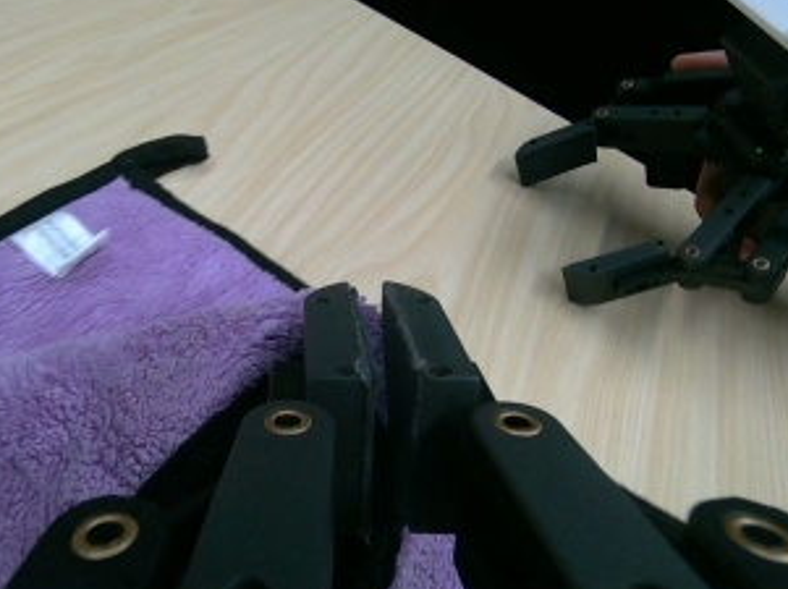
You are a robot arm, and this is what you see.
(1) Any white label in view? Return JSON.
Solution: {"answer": true}
